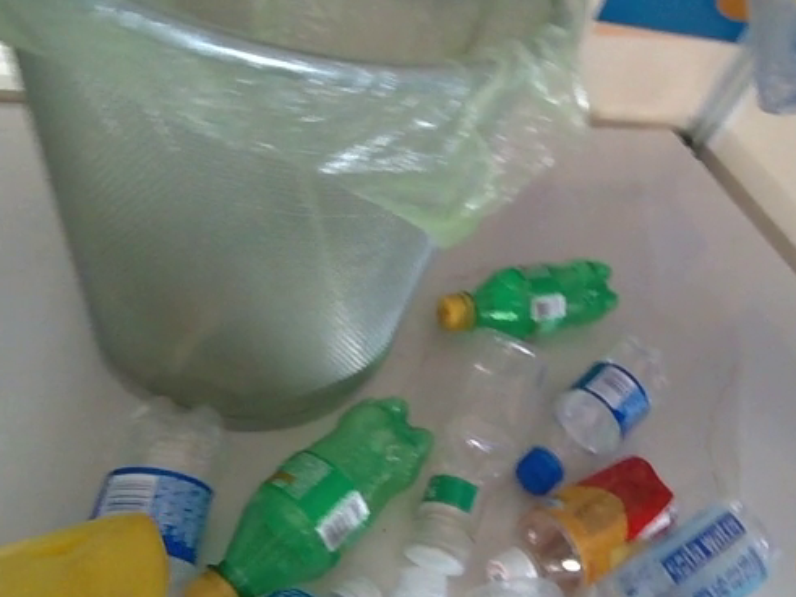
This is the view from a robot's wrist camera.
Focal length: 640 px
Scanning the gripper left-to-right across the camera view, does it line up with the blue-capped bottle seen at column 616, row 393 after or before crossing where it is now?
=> after
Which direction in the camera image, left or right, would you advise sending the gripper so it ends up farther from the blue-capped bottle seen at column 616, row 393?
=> left
